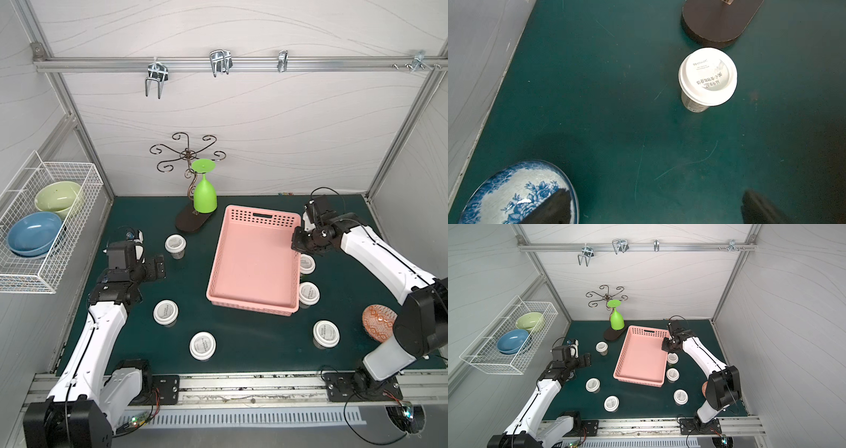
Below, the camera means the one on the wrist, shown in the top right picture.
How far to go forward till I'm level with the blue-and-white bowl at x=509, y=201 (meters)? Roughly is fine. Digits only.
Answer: 0.08
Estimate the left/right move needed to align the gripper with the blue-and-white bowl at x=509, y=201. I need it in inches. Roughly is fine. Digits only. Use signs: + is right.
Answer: -7
